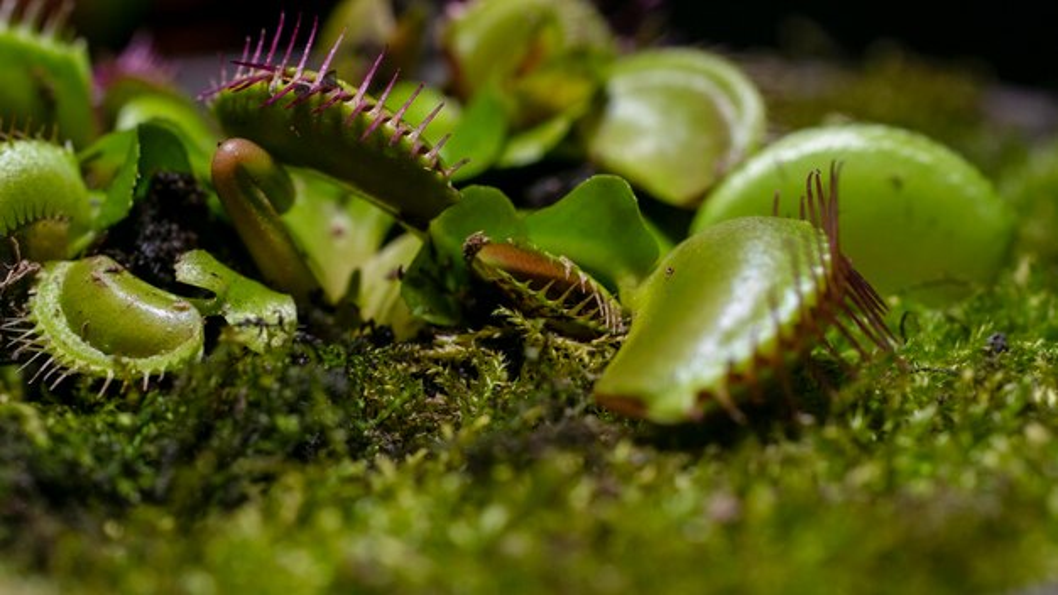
Question: Distance of the venus flytrap trap located at (x=888, y=205) from camera < 7 cm? (Y/N)
Answer: N

Question: What distance is the surface at (x=333, y=445) from the camera at in cm? Leave out the unit.
Answer: 10.4

Question: Depth to the surface at (x=624, y=223), please. In cm, please. Leave out the unit.
Answer: 11.3

Question: Report the depth value at the surface at (x=428, y=193). In cm, please. Leave out the unit.
Answer: 11.1

Question: Distance of the surface at (x=294, y=149) from the lens in cm? Leave out the unit.
Answer: 11.2

Question: So how far is the venus flytrap trap located at (x=888, y=205) from the surface at (x=294, y=149) in cm? Leave out the unit.
Answer: 4.4

